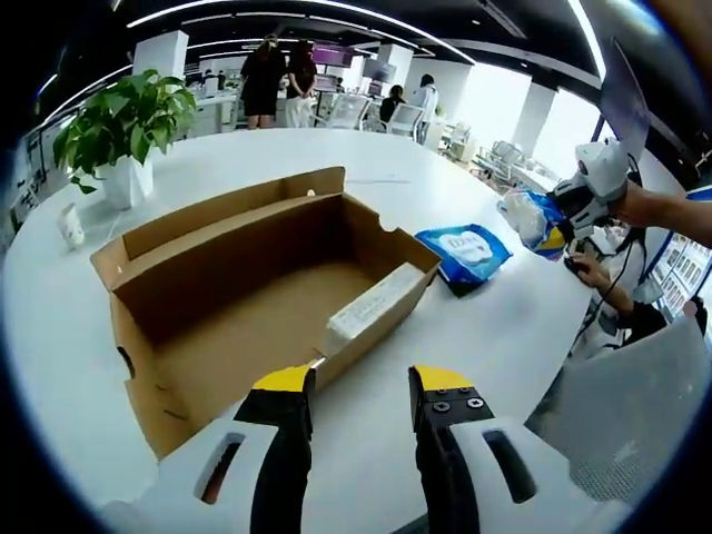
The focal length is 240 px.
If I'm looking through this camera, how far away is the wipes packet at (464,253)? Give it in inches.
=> About 13.5 inches.
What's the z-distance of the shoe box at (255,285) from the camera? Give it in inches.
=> About 10.3 inches.
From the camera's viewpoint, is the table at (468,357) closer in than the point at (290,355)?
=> No.
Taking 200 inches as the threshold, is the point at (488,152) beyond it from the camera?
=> No.
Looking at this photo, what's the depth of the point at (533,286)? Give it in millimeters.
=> About 387 millimeters.
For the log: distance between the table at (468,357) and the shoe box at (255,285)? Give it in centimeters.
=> About 27.2 centimeters.
